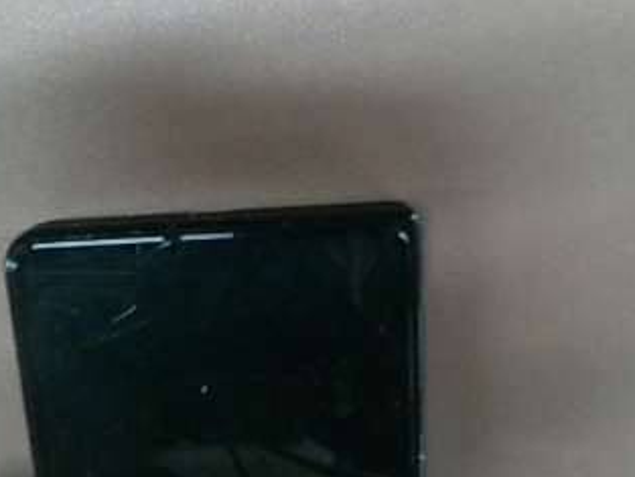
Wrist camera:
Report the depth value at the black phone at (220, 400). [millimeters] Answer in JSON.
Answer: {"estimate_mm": 137}
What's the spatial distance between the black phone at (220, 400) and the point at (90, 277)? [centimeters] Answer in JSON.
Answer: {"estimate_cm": 3.1}
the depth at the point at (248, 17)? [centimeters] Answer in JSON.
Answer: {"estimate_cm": 13.4}
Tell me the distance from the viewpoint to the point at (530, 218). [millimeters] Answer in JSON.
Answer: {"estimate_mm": 146}
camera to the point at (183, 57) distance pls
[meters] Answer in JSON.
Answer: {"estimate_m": 0.135}
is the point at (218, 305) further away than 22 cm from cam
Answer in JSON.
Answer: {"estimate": false}
